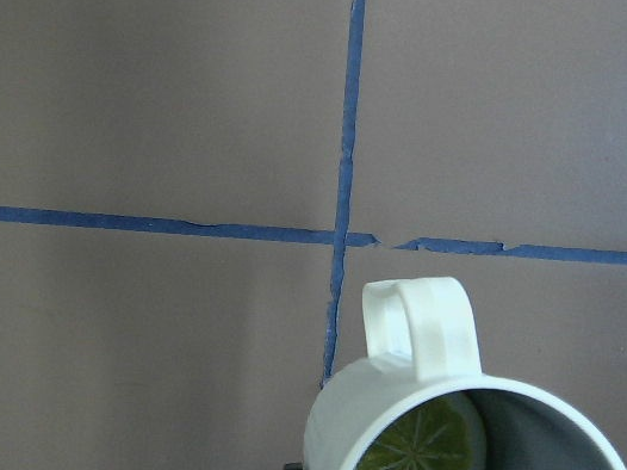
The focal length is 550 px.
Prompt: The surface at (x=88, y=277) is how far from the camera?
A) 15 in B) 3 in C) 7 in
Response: A

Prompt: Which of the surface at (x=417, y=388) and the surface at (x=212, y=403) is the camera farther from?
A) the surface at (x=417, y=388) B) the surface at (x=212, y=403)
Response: B

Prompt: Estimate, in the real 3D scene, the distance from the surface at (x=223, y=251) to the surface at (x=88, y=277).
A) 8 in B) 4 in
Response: B

